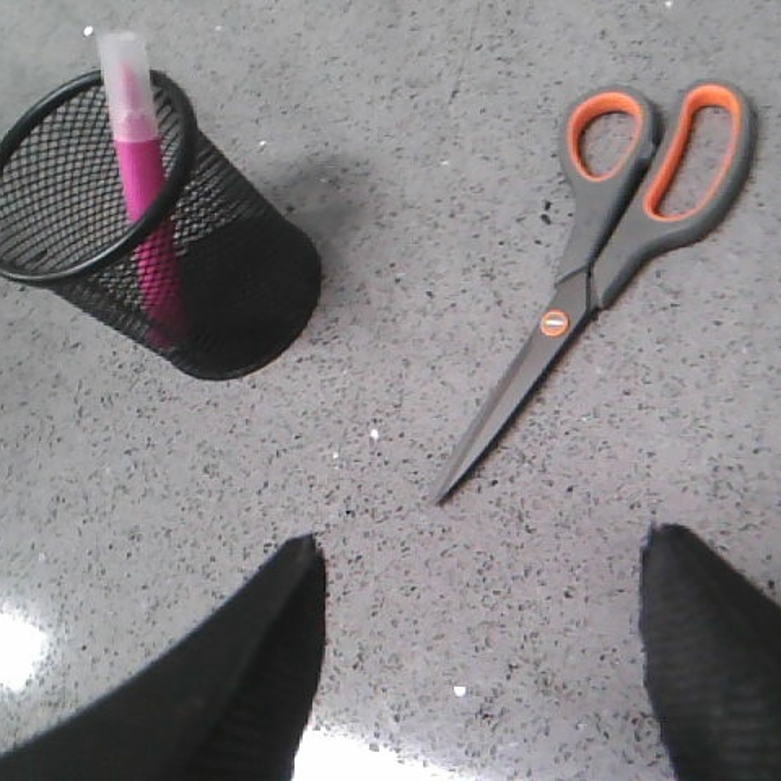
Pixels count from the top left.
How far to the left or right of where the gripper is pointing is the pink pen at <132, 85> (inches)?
Best guess: 4.8 in to the left.
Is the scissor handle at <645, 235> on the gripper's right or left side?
Right.
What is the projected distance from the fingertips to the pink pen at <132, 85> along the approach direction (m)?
Roughly 0.200 m.
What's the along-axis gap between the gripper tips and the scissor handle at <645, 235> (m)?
I'd say 0.197 m.
